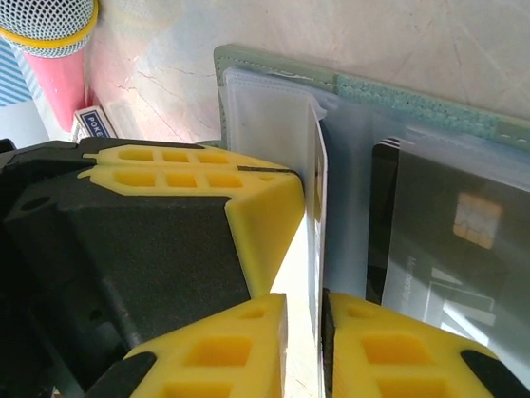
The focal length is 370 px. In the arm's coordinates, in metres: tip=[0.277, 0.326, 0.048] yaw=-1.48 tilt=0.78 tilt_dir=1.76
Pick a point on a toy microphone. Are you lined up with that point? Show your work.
Toy microphone: at (47, 1)
Going straight down, the gripper lands at: (373, 253)
Offset right in the image ≈ -0.176 m
Offset up in the image ≈ 0.061 m
Image right, in the arm's axes = (cos(yaw), sin(yaw)) = (cos(-1.48), sin(-1.48)) = (0.091, -0.996)
Image up, in the arm's axes = (-sin(yaw), cos(yaw)) = (0.996, 0.091)
Move = offset right × image right + offset up × image up = -0.176 × (0.091, -0.996) + 0.061 × (0.996, 0.091) = (0.045, 0.181) m
Goal = tip + move = (0.277, 0.326) + (0.045, 0.181) = (0.322, 0.507) m
Length of the move = √(0.045² + 0.181²) = 0.187 m
Lined up (within 0.02 m)? 0.187 ≥ 0.02, so no
